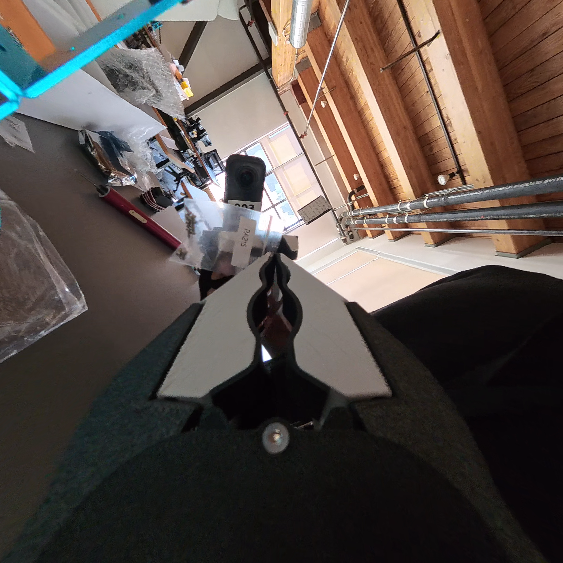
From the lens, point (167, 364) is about 2.8 inches away.
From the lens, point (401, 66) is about 112.7 inches away.
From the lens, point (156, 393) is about 2.5 inches away.
